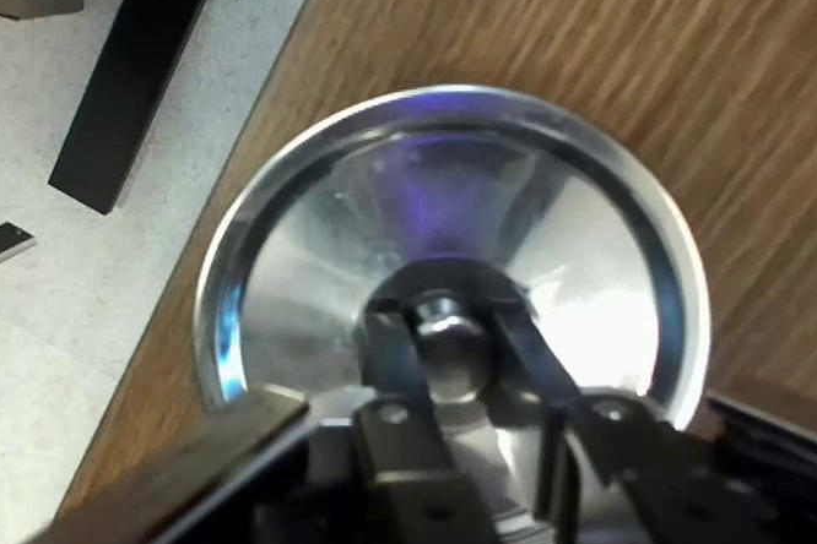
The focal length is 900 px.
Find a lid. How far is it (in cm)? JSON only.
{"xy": [453, 170], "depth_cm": 17.5}
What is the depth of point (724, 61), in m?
0.17
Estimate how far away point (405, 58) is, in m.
0.18
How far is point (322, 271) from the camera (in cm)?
18.2
